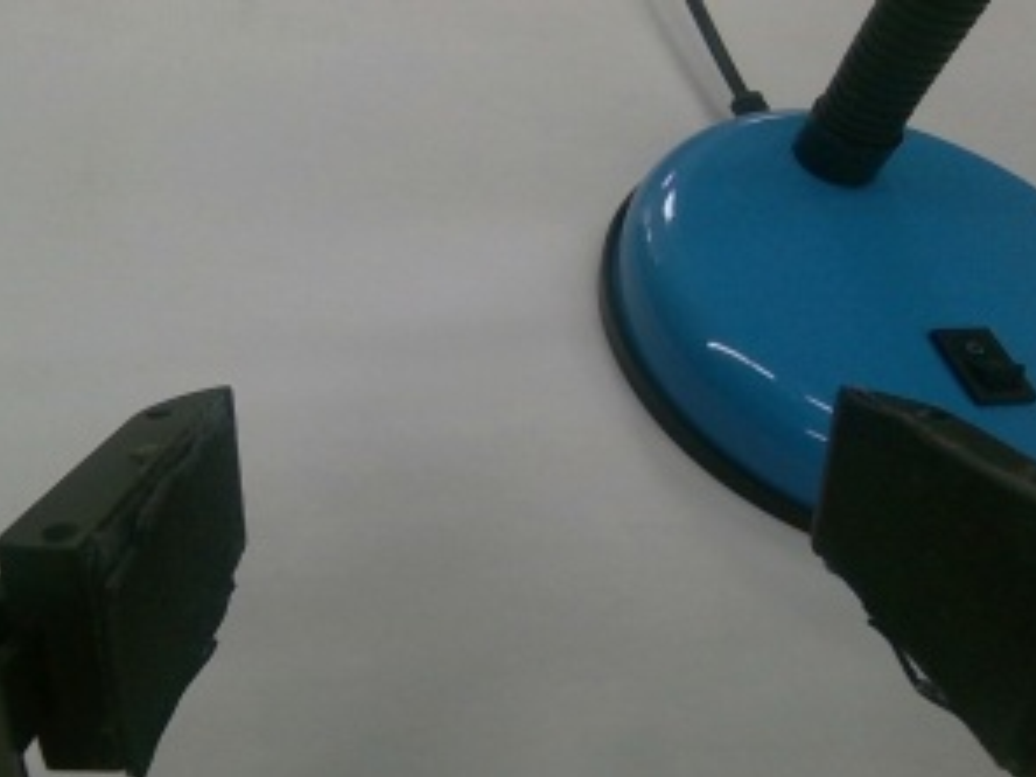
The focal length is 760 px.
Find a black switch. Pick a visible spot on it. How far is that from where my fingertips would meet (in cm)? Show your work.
Where the fingertips would meet: pixel (519, 433), depth ≈ 11.2 cm
Black switch: pixel (988, 376), depth ≈ 16.4 cm
Ahead = object depth − fingertip depth = 16.4 − 11.2 = 5.2 cm
Right of the fingertips ≈ 10.7 cm
Down from the fingertips ≈ -1.2 cm
Total distance = √(ahead² + right² + down²) = √(5.2² + 10.7² + (-1.2)²) = 12.0 cm
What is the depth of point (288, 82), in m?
0.245
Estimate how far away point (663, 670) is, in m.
0.148
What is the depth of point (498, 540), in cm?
16.1
